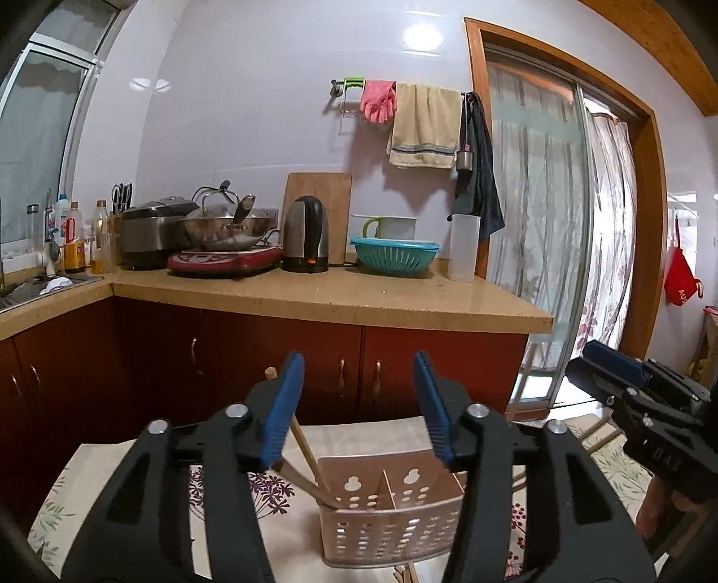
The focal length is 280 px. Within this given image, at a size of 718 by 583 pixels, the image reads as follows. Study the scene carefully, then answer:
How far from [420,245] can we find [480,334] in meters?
0.344

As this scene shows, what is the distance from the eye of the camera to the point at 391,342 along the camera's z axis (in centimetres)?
54.1

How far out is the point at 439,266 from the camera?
3.405 feet

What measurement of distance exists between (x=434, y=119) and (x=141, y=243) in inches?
44.02

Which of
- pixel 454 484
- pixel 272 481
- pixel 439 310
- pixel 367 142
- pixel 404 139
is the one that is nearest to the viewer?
pixel 454 484

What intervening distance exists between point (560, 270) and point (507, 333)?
1.050 metres

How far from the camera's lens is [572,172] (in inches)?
43.41

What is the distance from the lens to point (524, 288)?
1.245 metres

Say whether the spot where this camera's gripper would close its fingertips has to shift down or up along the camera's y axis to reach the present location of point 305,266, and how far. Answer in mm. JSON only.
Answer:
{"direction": "up", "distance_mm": 103}

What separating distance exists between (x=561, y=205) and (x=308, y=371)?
4.836ft

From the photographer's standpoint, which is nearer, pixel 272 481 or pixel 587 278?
pixel 272 481

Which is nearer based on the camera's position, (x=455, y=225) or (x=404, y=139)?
(x=455, y=225)

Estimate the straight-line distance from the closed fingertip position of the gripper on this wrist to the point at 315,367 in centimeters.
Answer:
46.2

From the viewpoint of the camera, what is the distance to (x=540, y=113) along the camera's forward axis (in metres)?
1.075

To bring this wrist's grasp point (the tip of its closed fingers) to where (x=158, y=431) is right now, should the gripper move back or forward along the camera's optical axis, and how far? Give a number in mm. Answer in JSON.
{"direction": "back", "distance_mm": 69}

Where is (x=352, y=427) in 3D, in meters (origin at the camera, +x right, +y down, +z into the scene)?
(-0.012, 0.252, 0.462)

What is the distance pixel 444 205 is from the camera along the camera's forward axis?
101.4 cm

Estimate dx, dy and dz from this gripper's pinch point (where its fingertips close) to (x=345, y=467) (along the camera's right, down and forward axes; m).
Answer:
(-0.011, 0.119, 0.073)

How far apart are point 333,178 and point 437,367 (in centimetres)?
78.7

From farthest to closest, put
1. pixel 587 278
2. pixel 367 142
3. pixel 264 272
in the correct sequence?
pixel 587 278, pixel 367 142, pixel 264 272

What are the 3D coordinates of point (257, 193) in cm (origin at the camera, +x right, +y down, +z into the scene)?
(-42.0, -39.9, 104.7)

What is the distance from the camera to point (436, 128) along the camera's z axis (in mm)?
871

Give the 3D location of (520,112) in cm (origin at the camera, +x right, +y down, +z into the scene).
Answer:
(89.0, -97.1, 109.1)

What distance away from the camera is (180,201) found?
83.9cm

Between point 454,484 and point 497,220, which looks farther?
point 497,220

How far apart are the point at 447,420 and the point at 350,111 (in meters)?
1.167

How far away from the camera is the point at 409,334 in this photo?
1.751 feet
